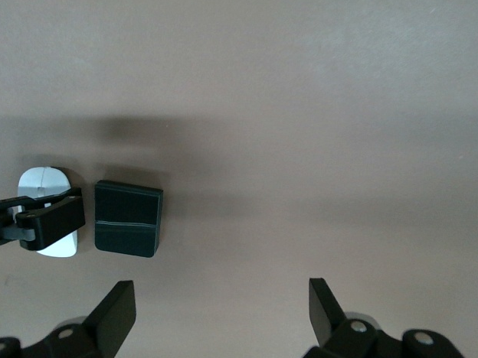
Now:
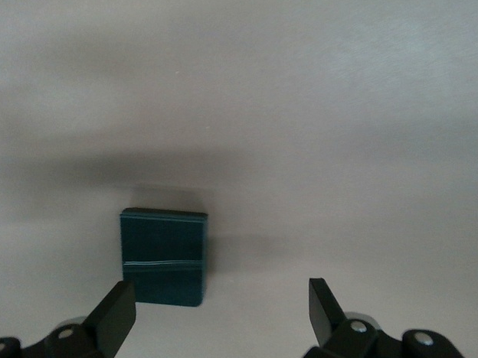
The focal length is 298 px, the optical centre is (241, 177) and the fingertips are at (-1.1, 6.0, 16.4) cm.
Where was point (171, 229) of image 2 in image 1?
[134, 200]
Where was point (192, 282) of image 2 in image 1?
[147, 240]
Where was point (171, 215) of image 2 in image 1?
[135, 188]
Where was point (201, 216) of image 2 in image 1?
[157, 191]
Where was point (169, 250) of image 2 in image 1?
[131, 215]
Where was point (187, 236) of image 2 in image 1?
[146, 206]
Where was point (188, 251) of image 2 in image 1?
[146, 217]
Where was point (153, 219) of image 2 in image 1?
[121, 190]
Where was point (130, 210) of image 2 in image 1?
[103, 182]
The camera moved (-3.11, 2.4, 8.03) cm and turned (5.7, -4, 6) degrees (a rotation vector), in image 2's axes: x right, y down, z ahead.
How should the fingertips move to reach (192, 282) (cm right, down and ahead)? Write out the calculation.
Same point in image 1: (147, 240)
Lens distortion: small
Corrected for the turn = (147, 240) rotated by (-5.7, 4, -6) degrees = (176, 279)
Disparity in x = 176 - 192 = -16 px
Pixels from centre = 176 - 241 = -65 px
Depth = (focal length · move right - pixels from centre · move ahead) / disparity = (298 · (-3.11) - (-65) · 8.03) / (-16) = (-926.78 - (-521.95)) / (-16) = -404.83 / (-16) = 25.3 cm
Right of the camera = (x - centre x) · depth / focal length = (192 - 241) · 25.3 / 298 = -4.2 cm
Down from the camera = (y - centre y) · depth / focal length = (282 - 177) · 25.3 / 298 = 8.9 cm
From the fingertips = (right, down, depth) - fingertips = (-4.2, 8.9, 25.3) - (-1.1, 6.0, 16.4) = (-3.1, 2.9, 8.9) cm
Between the fingers? no
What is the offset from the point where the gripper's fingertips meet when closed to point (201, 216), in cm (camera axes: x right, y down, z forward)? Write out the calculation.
Same point in image 1: (157, 191)
Lens distortion: small
Corrected for the turn = (157, 191) rotated by (-5.7, 4, -6) degrees = (182, 228)
Disparity in x = 182 - 201 = -19 px
Pixels from centre = 182 - 241 = -59 px
Depth = (focal length · move right - pixels from centre · move ahead) / disparity = (298 · (-3.11) - (-59) · 8.03) / (-19) = (-926.78 - (-473.77)) / (-19) = -453.01 / (-19) = 23.8 cm
Right of the camera = (x - centre x) · depth / focal length = (201 - 241) · 23.8 / 298 = -3.2 cm
Down from the camera = (y - centre y) · depth / focal length = (216 - 177) · 23.8 / 298 = 3.1 cm
From the fingertips = (right, down, depth) - fingertips = (-3.2, 3.1, 23.8) - (-1.1, 6.0, 16.4) = (-2.1, -2.9, 7.4) cm
Between the fingers? no
